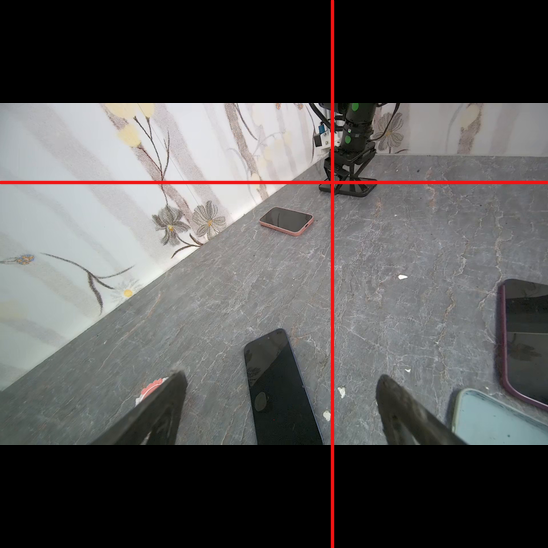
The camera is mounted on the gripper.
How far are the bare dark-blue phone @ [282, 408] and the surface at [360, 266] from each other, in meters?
~0.24 m
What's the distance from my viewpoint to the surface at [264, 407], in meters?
~0.23 m
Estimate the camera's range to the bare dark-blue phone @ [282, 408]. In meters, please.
~0.23 m
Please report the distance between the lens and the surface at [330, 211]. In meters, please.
~0.48 m
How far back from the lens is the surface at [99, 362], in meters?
~0.37 m
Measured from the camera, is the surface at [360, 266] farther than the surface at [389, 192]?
nope
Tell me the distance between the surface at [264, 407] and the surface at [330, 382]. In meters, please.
~0.09 m
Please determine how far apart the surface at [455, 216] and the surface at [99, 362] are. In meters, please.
~0.73 m
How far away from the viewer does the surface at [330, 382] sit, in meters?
~0.24 m
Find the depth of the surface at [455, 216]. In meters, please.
~0.36 m
